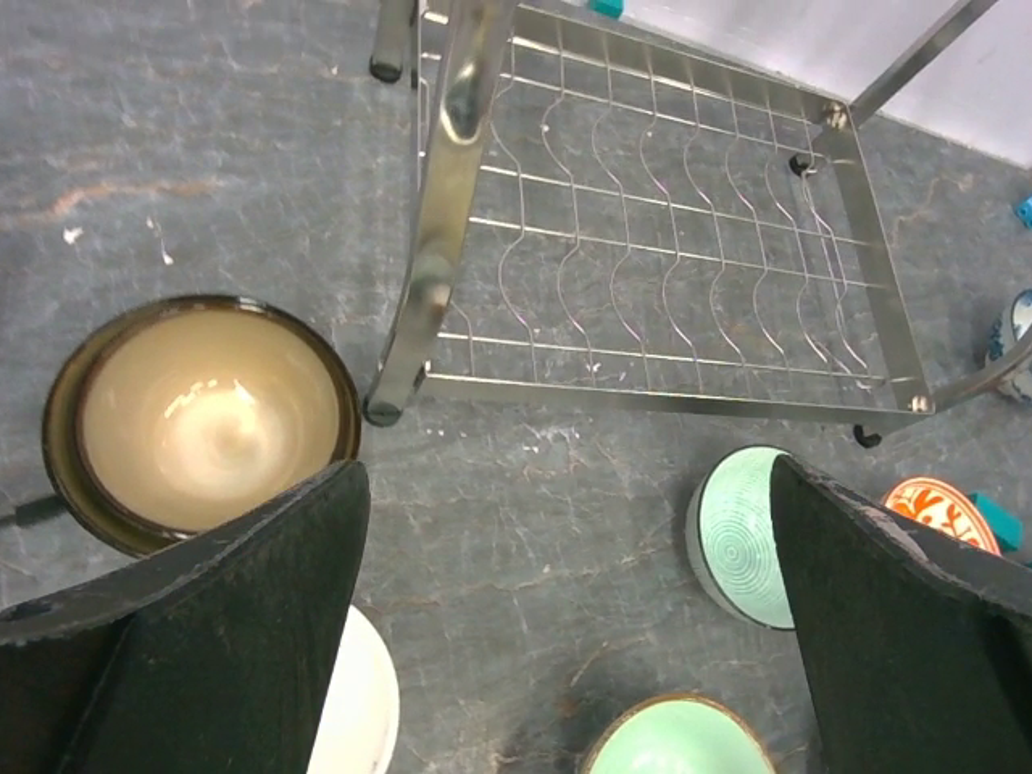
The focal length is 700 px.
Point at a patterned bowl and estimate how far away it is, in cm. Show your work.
Location: (728, 532)
Edges: (733, 452), (741, 617)
Apparent span = sqrt((741 - 733)^2 + (617 - 452)^2) = 165 px
Real span ≈ 9.7 cm
Depth = focal length * real span / apparent span = 700 * 9.7 / 165 = 41.2 cm
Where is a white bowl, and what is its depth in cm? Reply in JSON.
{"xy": [357, 726], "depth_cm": 30.9}
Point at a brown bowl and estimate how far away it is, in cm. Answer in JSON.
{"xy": [200, 411], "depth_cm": 34.9}
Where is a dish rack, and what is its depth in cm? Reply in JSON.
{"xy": [652, 262], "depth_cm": 53.8}
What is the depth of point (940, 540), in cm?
9.6
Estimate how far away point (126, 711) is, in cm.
6.8
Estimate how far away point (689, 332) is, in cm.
52.7
